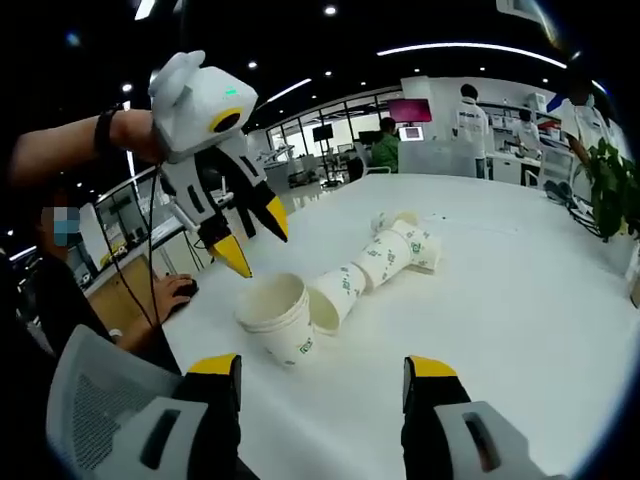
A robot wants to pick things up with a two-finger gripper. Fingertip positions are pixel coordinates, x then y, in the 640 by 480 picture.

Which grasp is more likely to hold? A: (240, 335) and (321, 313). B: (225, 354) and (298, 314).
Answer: A

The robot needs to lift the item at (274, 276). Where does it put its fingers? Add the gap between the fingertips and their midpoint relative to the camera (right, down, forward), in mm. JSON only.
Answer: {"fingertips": [[239, 327], [317, 300]], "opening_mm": 90, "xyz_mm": [-45, 60, 212]}

